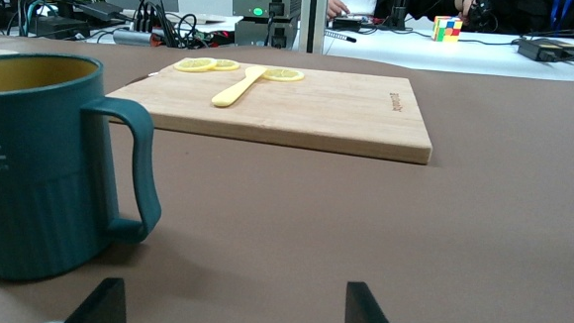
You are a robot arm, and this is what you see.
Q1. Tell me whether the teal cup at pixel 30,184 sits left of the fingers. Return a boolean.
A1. True

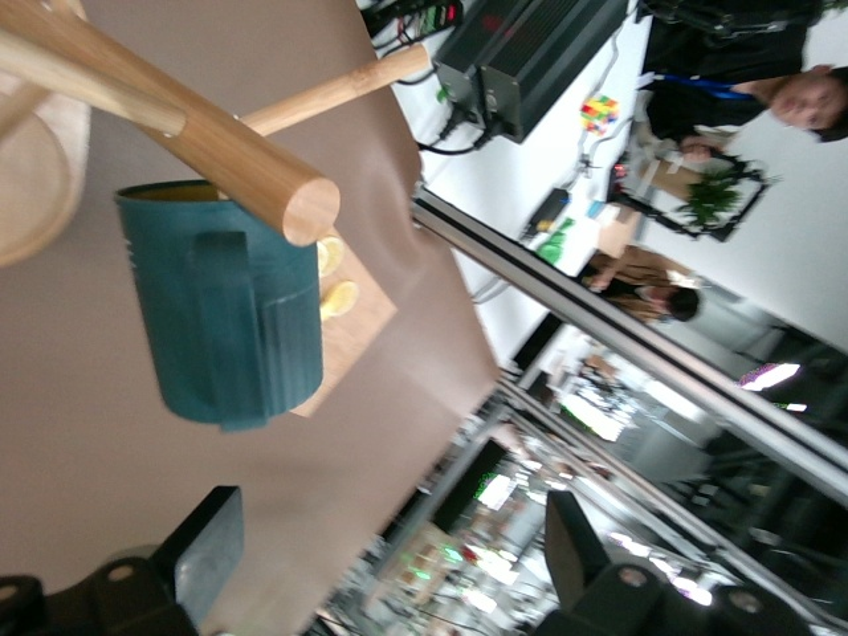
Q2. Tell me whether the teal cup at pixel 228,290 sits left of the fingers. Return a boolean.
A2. True

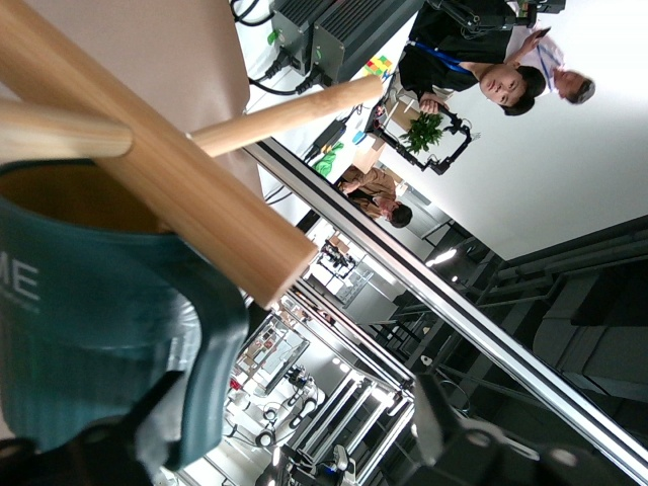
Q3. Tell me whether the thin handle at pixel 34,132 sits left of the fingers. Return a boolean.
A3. True

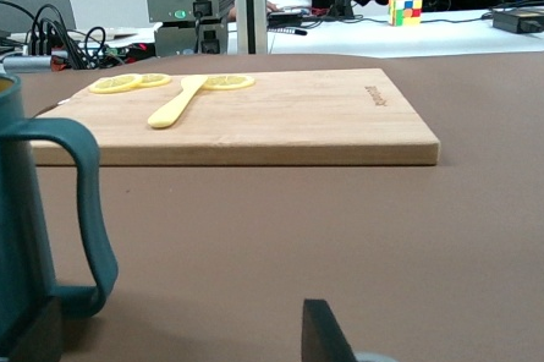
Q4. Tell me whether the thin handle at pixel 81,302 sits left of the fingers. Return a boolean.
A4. True

